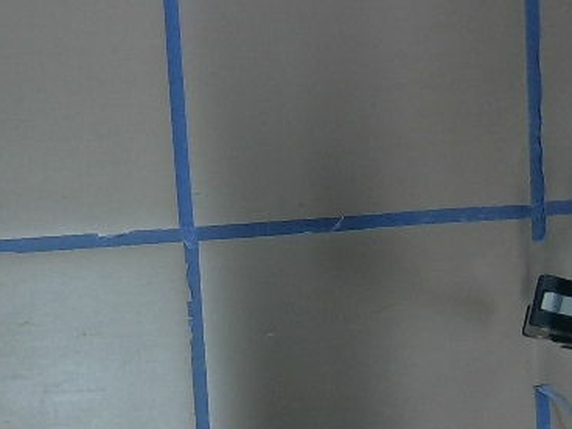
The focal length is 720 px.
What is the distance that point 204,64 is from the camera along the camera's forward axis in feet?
1.635

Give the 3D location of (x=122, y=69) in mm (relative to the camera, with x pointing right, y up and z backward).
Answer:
(-112, 99, -493)

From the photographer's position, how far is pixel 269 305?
501 mm

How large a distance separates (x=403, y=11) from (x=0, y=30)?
273 millimetres

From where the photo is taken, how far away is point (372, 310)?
50.8 cm

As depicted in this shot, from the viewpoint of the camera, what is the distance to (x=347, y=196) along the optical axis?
19.97 inches

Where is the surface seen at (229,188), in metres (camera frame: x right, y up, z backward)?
(-0.039, 0.018, -0.499)

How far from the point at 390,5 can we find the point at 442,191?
131 millimetres

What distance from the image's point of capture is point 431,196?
0.513 m

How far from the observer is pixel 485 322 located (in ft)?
1.692

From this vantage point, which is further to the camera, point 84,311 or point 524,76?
point 524,76

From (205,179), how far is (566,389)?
29.3 centimetres

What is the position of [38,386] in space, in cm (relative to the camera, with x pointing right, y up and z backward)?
(-17.3, -12.0, -48.4)

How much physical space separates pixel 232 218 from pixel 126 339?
0.112m

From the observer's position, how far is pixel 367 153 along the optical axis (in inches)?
20.05

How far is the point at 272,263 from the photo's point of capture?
50.1 cm

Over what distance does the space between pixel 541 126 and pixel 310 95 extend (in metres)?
0.160

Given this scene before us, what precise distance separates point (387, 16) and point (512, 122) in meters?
0.112

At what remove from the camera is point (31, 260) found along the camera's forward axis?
1.589 feet
